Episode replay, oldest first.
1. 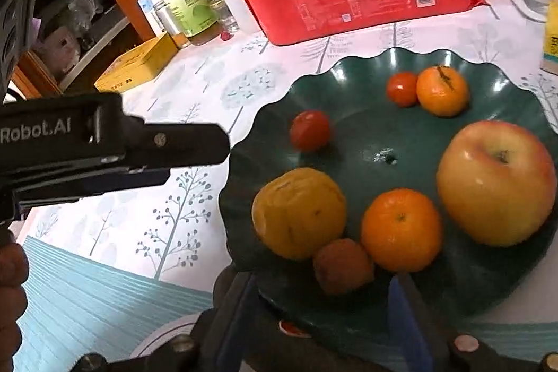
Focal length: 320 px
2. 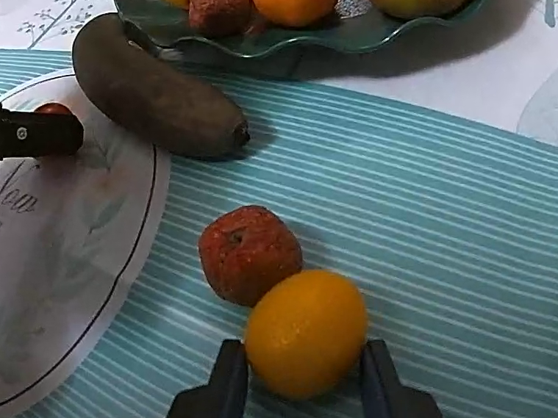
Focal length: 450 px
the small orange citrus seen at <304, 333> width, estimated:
3.5 centimetres
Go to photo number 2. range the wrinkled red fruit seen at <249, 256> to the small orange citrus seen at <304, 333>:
3.0 centimetres
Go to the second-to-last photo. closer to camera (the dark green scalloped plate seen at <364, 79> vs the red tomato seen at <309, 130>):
the red tomato
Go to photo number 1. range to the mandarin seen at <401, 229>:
16.0 centimetres
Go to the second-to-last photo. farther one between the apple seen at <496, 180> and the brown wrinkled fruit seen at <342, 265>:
the brown wrinkled fruit
